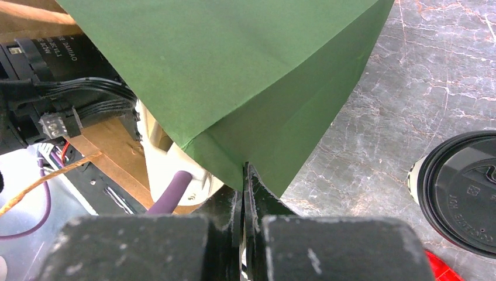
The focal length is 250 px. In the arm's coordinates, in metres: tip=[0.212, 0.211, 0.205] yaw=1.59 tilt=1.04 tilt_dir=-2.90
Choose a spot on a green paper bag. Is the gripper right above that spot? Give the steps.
Green paper bag: pixel (241, 69)
Where the gripper would land: (244, 169)
Gap right in the image ≈ 0.014 m
Gap up in the image ≈ 0.046 m
Image right, in the arm's axes = (cos(yaw), sin(yaw)) = (cos(1.59), sin(1.59)) = (-0.019, 1.000)
Image up, in the arm's axes = (-sin(yaw), cos(yaw)) = (-1.000, -0.019)
Move = gap right * image right + gap up * image up = 0.014 * (-0.019, 1.000) + 0.046 * (-1.000, -0.019) = (-0.046, 0.013) m
New position = tip + move = (0.212, 0.211) + (-0.046, 0.013) = (0.166, 0.224) m
Distance to move = sqrt((-0.046)^2 + 0.013^2) = 0.048 m
Lined up (within 0.02 m)? 0.048 >= 0.02, so no
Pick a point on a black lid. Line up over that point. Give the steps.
Black lid: pixel (457, 187)
Where the gripper would land: (244, 169)
Gap right in the image ≈ 0.131 m
Gap up in the image ≈ -0.013 m
Image right, in the arm's axes = (cos(yaw), sin(yaw)) = (cos(1.59), sin(1.59)) = (-0.019, 1.000)
Image up, in the arm's axes = (-sin(yaw), cos(yaw)) = (-1.000, -0.019)
Move = gap right * image right + gap up * image up = 0.131 * (-0.019, 1.000) + (-0.013) * (-1.000, -0.019) = (0.011, 0.131) m
New position = tip + move = (0.212, 0.211) + (0.011, 0.131) = (0.223, 0.342) m
Distance to move = sqrt(0.011^2 + 0.131^2) = 0.131 m
Lined up to begin with (within 0.02 m)? 0.131 >= 0.02, so no
